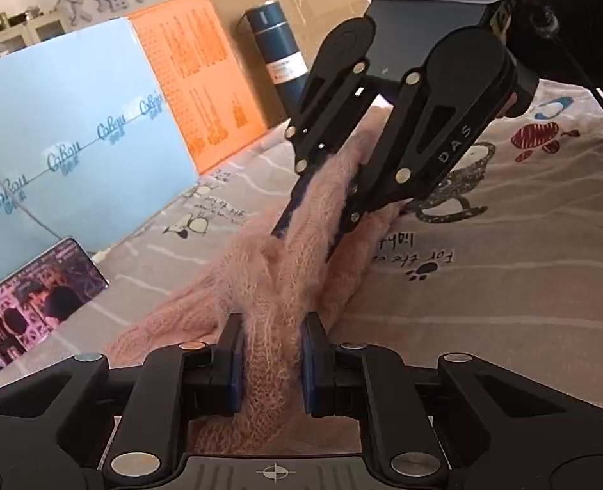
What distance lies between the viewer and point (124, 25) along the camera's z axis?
22.44 inches

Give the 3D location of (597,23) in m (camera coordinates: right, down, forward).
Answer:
(0.202, -0.143, 0.251)

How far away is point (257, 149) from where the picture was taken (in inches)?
28.27

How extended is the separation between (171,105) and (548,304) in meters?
0.632

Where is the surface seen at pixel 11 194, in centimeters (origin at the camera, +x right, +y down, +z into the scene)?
(-28.9, -4.6, 41.5)

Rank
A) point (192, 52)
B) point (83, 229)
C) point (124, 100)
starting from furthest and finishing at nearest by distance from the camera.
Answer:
point (192, 52), point (124, 100), point (83, 229)

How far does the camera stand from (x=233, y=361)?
0.348ft

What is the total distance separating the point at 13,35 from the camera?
9.963 ft

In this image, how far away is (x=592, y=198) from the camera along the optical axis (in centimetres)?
27.0

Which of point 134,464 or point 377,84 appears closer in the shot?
point 134,464

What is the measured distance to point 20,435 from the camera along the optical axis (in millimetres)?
62

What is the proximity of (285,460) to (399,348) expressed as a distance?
182 millimetres

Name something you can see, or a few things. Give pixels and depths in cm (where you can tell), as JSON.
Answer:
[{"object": "striped cartoon bedsheet", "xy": [500, 313], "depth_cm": 22.3}, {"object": "dark flask", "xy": [276, 55], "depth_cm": 76.1}, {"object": "orange board", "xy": [192, 87], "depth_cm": 72.0}, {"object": "pink cable-knit sweater", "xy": [205, 300]}]

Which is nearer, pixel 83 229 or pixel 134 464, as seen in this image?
pixel 134 464

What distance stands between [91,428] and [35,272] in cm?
39.5

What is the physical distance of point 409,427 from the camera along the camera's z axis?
7.3 cm

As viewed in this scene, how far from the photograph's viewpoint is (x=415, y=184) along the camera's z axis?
19.3 cm

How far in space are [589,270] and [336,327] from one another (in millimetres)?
146
